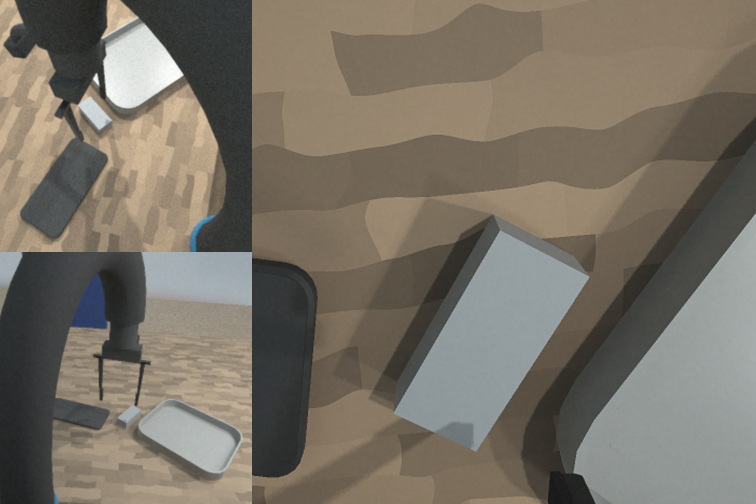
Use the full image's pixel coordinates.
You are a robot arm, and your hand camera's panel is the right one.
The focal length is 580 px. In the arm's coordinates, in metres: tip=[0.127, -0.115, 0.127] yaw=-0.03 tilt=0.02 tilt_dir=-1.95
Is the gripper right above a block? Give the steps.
Block: at (487, 333)
Where the gripper would land: (397, 360)
Gap right in the image ≈ 0.028 m
Gap up in the image ≈ 0.020 m
Image right, in the arm's axes = (cos(yaw), sin(yaw)) = (cos(-0.03), sin(-0.03)) = (1.000, -0.030)
Image up, in the arm's axes = (-sin(yaw), cos(yaw)) = (0.030, 1.000)
Move = gap right × image right + gap up × image up = 0.028 × (1.000, -0.030) + 0.020 × (0.030, 1.000) = (0.029, 0.019) m
New position = tip + move = (0.127, -0.115) + (0.029, 0.019) = (0.156, -0.096) m
Distance to move = √(0.029² + 0.019²) = 0.035 m
Lined up (within 0.02 m)? 0.035 ≥ 0.02, so no
